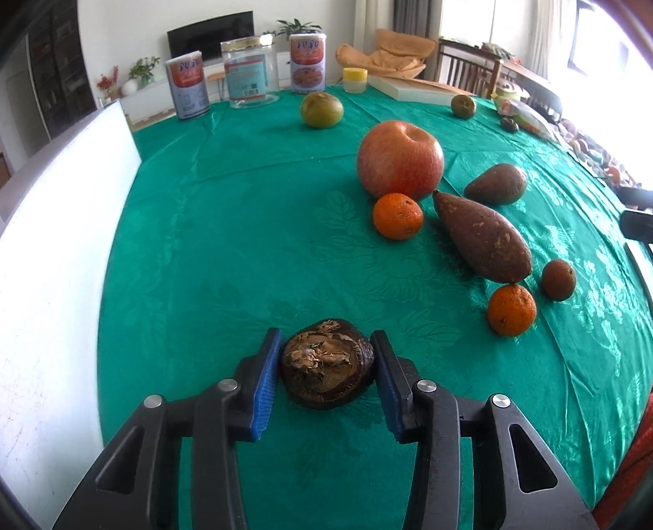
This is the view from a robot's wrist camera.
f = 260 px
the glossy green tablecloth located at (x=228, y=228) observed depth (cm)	17.7
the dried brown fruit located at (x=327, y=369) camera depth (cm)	9.1
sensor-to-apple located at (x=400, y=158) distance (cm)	15.8
